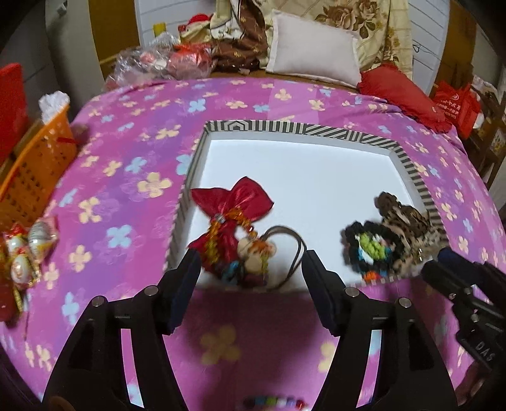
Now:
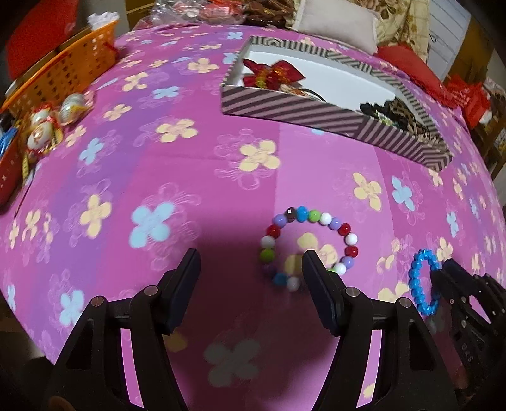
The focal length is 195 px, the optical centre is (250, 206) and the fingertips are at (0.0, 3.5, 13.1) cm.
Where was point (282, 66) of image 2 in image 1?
[245, 193]
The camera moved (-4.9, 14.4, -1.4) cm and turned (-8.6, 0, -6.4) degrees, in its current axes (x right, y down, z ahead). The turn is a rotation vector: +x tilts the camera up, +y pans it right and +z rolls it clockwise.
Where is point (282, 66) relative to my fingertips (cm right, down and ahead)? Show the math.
In image 1: (245, 193)
Lens distortion: too large to triangulate
Depth: about 20.8 cm
Right of the camera: about 4.3 cm
Down from the camera: about -18.6 cm
From the fingertips = (right, down, depth) - fingertips = (4.3, -18.6, 20.8) - (0.0, 3.5, 13.1) = (4.3, -22.1, 7.7) cm
Is that point where the fingertips would close? no
